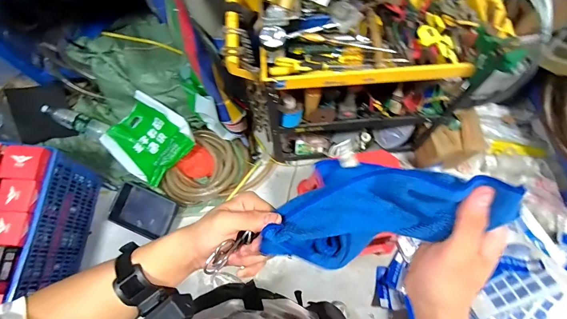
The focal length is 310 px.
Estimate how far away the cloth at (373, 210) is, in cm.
27.6
